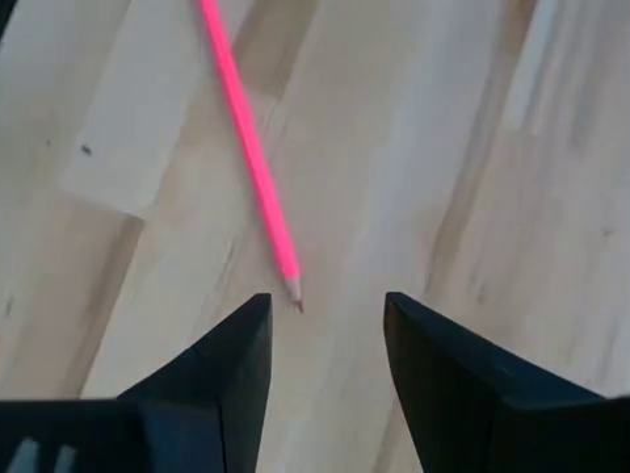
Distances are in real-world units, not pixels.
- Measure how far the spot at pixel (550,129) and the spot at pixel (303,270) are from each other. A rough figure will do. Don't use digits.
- Twelve centimetres.
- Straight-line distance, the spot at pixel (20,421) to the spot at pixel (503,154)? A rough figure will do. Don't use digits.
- Nineteen centimetres.
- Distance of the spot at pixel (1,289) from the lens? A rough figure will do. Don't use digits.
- Eighteen centimetres.
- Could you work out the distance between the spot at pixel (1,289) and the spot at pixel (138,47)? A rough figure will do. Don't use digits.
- Twelve centimetres.
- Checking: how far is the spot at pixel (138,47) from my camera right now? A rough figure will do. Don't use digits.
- Nineteen centimetres.
